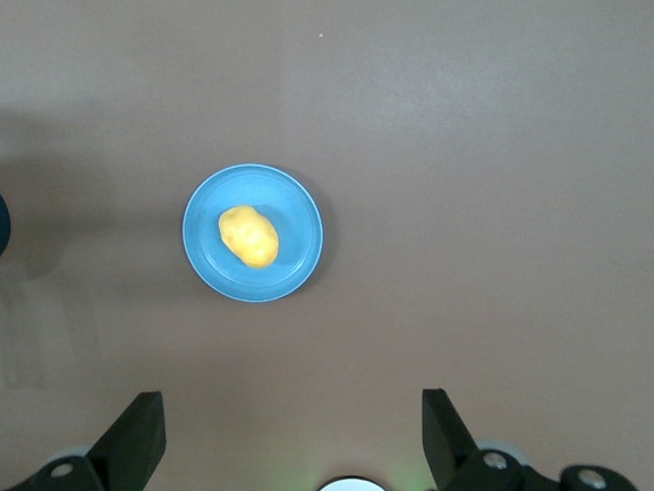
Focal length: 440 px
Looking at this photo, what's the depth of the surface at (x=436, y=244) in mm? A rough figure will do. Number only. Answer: 627
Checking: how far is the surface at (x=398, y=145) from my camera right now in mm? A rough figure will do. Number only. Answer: 598
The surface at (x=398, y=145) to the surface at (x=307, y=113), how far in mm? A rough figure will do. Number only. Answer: 131
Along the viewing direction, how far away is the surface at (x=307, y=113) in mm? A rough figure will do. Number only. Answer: 592
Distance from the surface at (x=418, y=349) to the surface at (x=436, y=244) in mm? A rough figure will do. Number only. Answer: 164
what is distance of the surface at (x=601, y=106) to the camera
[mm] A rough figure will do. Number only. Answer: 576
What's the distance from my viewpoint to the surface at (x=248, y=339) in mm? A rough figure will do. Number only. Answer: 670
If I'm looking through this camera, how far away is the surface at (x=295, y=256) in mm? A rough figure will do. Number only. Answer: 628
